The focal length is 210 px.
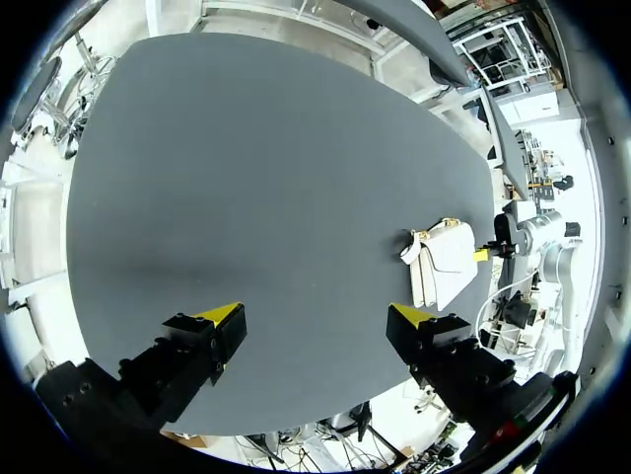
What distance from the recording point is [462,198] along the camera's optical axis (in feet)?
1.554

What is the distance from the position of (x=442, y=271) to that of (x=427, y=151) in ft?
0.868

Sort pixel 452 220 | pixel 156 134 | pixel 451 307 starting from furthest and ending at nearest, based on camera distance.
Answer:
pixel 451 307, pixel 452 220, pixel 156 134

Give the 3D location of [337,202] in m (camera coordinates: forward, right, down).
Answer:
(0.297, 0.032, -0.046)

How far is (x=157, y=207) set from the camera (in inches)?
7.67

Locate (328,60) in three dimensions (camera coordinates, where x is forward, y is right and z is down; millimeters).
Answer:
(290, 25, -325)

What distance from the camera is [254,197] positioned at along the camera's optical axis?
0.811 feet

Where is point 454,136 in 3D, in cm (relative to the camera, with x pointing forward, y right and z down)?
(47.2, 41.4, -29.2)

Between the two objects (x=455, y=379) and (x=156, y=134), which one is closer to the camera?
(x=455, y=379)

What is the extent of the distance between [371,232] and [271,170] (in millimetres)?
178

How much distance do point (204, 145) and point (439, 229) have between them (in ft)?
1.449

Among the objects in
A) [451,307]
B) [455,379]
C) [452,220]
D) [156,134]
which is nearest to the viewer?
[455,379]

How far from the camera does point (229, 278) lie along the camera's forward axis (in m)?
0.235

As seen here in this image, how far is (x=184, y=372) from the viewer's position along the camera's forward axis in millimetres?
48

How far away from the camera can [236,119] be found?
0.761ft

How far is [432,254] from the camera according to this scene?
1.089ft

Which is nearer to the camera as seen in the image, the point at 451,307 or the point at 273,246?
the point at 273,246

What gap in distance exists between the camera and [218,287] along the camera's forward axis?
229mm

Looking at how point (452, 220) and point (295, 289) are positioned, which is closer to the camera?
point (295, 289)

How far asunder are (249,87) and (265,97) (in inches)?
1.18

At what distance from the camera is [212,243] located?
226 millimetres

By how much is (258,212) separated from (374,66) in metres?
1.874

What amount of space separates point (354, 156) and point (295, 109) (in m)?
0.118
